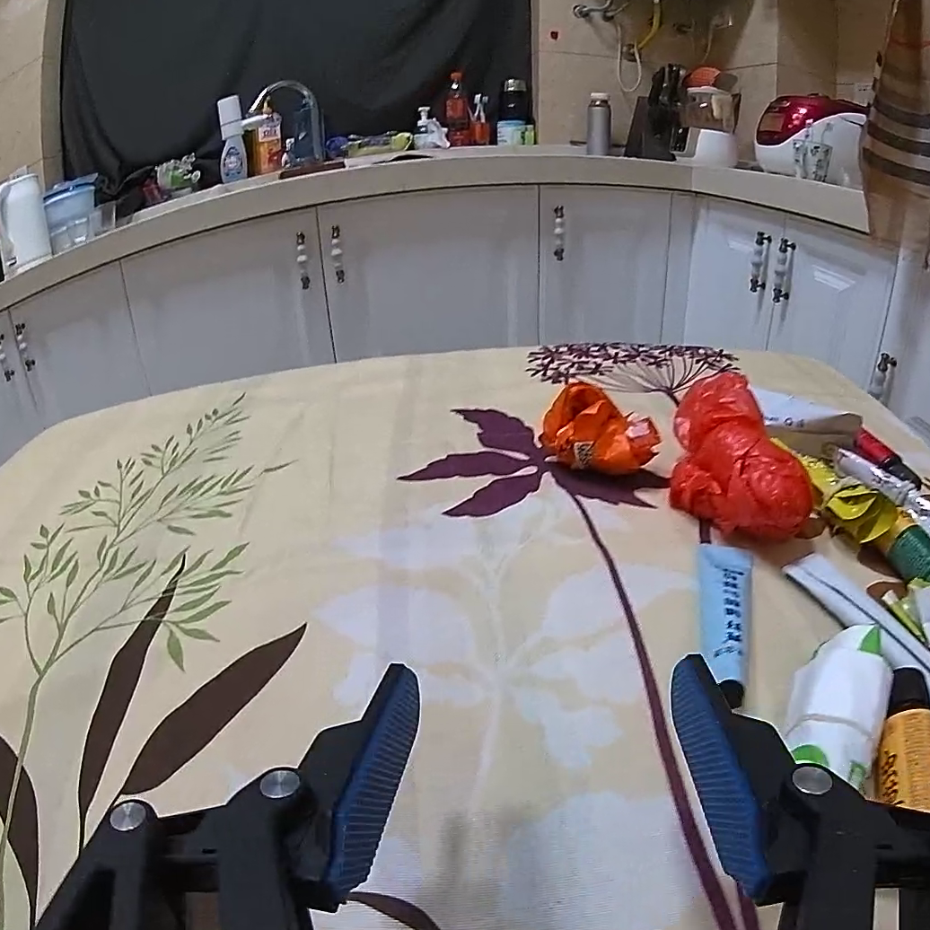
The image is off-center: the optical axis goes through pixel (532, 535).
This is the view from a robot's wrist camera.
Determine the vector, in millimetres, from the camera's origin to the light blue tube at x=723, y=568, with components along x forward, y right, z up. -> (213, 72, -13)
